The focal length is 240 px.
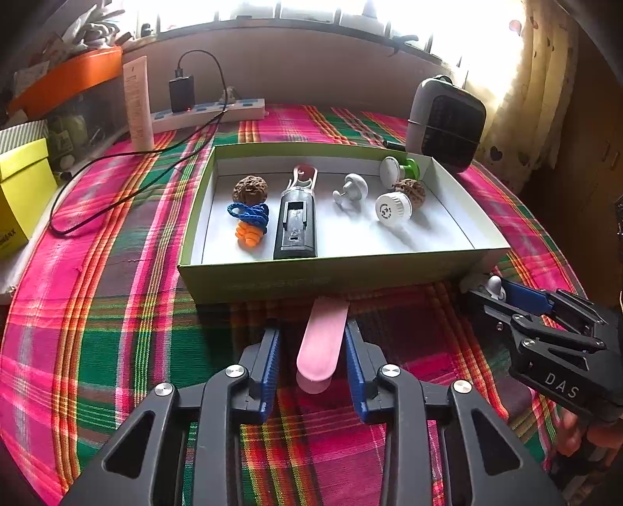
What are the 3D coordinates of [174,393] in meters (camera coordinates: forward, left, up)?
(0.063, 0.046, -0.044)

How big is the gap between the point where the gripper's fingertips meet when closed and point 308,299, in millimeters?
18

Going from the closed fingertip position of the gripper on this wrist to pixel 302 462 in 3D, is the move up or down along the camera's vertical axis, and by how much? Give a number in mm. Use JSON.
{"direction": "down", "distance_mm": 58}

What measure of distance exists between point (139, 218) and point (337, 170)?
0.199 m

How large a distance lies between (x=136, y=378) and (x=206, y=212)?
0.411 ft

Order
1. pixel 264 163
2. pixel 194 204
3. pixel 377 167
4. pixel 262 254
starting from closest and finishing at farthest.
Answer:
pixel 194 204 < pixel 262 254 < pixel 264 163 < pixel 377 167

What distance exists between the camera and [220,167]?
0.208 m

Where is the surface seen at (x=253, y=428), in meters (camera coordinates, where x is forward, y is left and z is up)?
(0.093, 0.028, -0.079)

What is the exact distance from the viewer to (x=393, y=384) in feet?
0.225

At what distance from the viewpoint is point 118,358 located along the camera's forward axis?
0.099m

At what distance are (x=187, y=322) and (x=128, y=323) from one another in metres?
0.044

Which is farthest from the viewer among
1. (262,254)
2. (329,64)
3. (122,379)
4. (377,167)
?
(329,64)

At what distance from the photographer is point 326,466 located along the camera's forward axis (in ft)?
0.275

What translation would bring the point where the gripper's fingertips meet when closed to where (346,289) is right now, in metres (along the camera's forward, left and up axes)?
(0.012, -0.021, 0.020)

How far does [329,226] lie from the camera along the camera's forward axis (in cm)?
18.5

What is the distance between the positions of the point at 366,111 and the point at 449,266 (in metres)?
0.529

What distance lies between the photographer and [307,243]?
14.2 cm

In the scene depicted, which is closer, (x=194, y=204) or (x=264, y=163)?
(x=194, y=204)

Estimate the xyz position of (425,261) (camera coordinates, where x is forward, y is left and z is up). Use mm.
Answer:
(136, -70, 1)

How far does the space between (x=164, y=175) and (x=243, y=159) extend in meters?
0.098

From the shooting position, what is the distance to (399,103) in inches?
19.90

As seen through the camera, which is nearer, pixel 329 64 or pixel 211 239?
pixel 211 239

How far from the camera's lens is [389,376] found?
0.238ft

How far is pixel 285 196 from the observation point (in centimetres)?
17.2

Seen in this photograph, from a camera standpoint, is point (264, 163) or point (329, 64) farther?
point (329, 64)

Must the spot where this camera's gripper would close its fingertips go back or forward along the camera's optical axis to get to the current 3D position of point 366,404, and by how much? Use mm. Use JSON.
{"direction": "back", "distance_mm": 66}

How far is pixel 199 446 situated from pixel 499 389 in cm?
17.6
